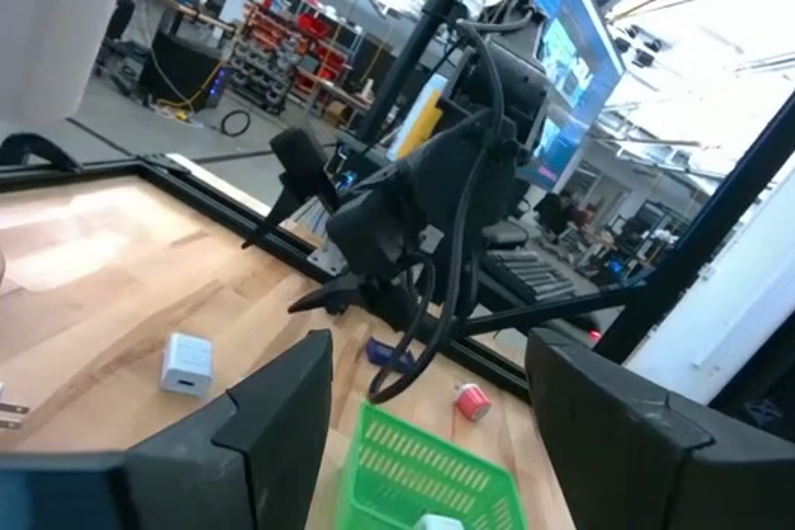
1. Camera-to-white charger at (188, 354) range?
About 0.399 m.
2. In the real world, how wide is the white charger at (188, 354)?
It's about 0.037 m across.
